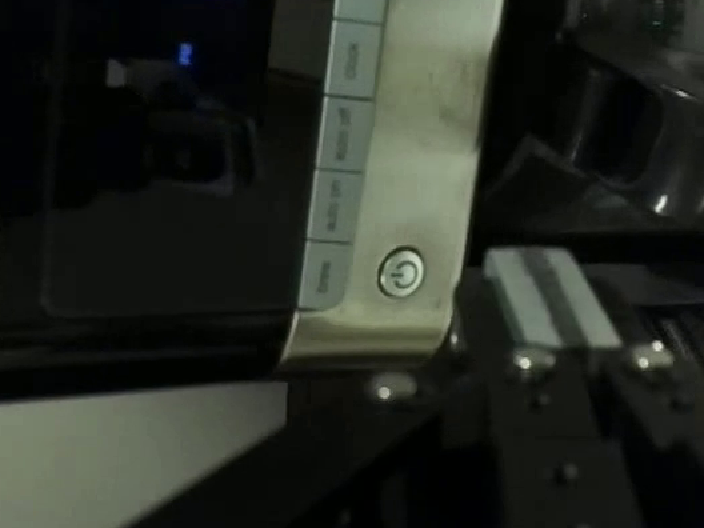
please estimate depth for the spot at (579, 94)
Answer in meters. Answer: Looks like 0.243 m.
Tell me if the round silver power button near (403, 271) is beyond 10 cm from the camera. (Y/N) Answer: Y
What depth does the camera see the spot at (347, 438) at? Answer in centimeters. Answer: I'd say 11.3 cm.
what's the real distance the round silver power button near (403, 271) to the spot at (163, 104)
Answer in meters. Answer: Looks like 0.072 m.
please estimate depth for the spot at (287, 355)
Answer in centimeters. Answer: The depth is 23.2 cm.
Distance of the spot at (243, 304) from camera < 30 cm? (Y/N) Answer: Y
